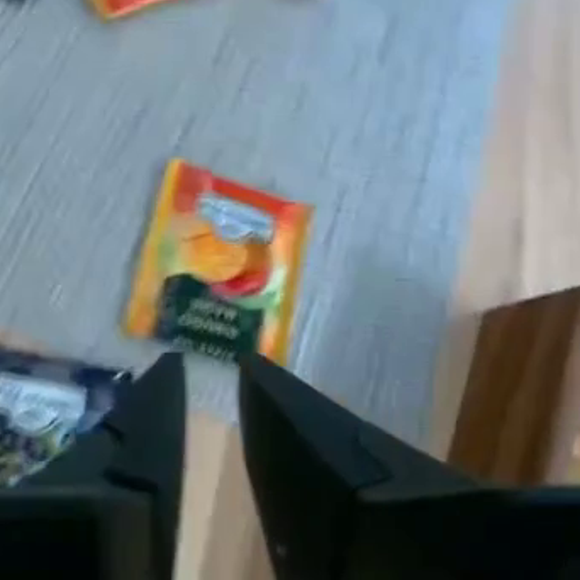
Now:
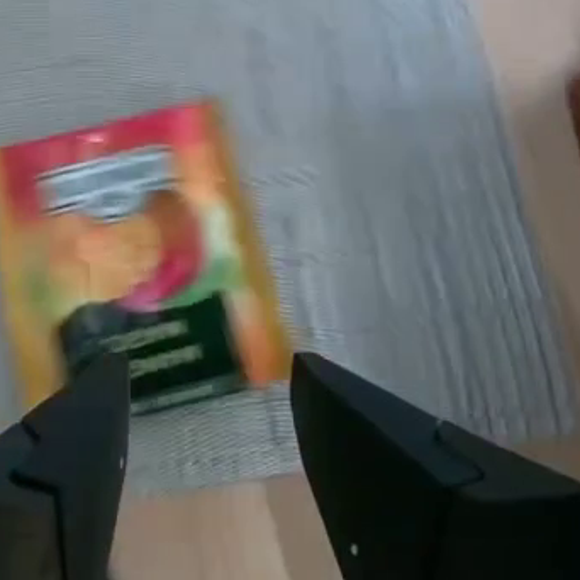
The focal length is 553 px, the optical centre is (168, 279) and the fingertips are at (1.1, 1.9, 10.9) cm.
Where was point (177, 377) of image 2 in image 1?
[220, 341]
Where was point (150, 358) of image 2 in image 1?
[211, 322]
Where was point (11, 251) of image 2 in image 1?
[164, 222]
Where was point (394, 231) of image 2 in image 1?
[363, 333]
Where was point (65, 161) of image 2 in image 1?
[217, 194]
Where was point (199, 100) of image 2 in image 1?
[302, 205]
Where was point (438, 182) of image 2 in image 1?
[398, 323]
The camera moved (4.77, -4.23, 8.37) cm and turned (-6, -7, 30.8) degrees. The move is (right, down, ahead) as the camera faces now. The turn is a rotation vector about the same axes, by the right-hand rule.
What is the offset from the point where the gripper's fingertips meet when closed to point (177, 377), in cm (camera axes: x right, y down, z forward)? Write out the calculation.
In image 1: (220, 341)
Lens distortion: small
With the camera's turn undone = (220, 341) rotated by (6, 7, -30.8) degrees = (296, 232)
Shift in y = 232 - 377 = -145 px
Pixels from centre = 232 - 279 = -47 px
Depth = (focal length * move down - pixels from centre * move ahead) / shift = (553 * (-4.23) - (-47) * 8.37) / (-145) = (-2339.19 - (-393.39)) / (-145) = -1945.8 / (-145) = 13.4 cm
Right of the camera = (x - centre x) * depth / focal length = (177 - 168) * 13.4 / 553 = 0.2 cm
Down from the camera = (y - centre y) * depth / focal length = (377 - 279) * 13.4 / 553 = 2.4 cm
From the fingertips = (right, down, depth) - fingertips = (0.2, 2.4, 13.4) - (1.1, 1.9, 10.9) = (-0.9, 0.5, 2.5) cm
Between the fingers? no
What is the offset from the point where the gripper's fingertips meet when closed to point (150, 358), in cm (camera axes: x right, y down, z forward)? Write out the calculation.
In image 1: (211, 322)
Lens distortion: small
With the camera's turn undone = (211, 322) rotated by (6, 7, -30.8) degrees = (278, 220)
Shift in y = 220 - 358 = -138 px
Pixels from centre = 220 - 279 = -59 px
Depth = (focal length * move down - pixels from centre * move ahead) / shift = (553 * (-4.23) - (-59) * 8.37) / (-138) = (-2339.19 - (-493.83)) / (-138) = -1845.36 / (-138) = 13.4 cm
Right of the camera = (x - centre x) * depth / focal length = (150 - 168) * 13.4 / 553 = -0.4 cm
Down from the camera = (y - centre y) * depth / focal length = (358 - 279) * 13.4 / 553 = 1.9 cm
From the fingertips = (right, down, depth) - fingertips = (-0.4, 1.9, 13.4) - (1.1, 1.9, 10.9) = (-1.5, 0.0, 2.5) cm
Between the fingers? no
